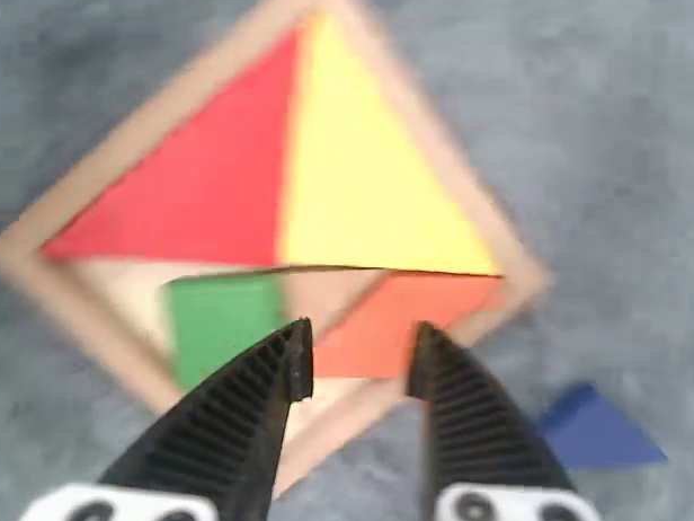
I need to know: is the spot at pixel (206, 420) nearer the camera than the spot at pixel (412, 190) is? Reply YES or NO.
YES

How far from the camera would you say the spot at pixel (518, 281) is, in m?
0.160

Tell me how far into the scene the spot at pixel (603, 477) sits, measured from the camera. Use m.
0.198

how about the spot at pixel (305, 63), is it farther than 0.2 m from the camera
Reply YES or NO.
NO

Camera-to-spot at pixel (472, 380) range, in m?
0.105

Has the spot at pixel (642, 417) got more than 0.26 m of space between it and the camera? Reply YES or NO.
NO

